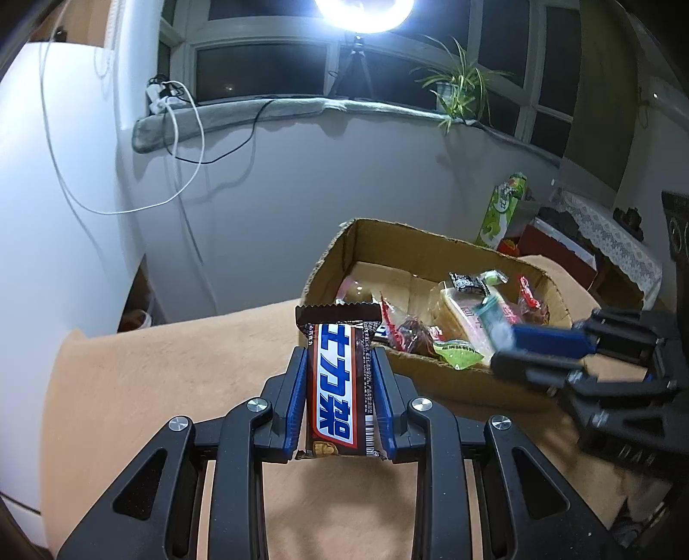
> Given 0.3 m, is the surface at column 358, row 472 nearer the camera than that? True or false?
True.
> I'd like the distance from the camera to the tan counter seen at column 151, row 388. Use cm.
Looks like 17.6 cm.
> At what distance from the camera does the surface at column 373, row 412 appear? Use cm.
Somewhere near 9.6 cm.
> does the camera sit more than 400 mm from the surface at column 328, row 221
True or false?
True.
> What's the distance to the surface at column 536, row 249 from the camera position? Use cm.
Around 69.6 cm.
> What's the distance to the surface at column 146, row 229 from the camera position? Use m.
The camera is 0.506 m from the surface at column 146, row 229.
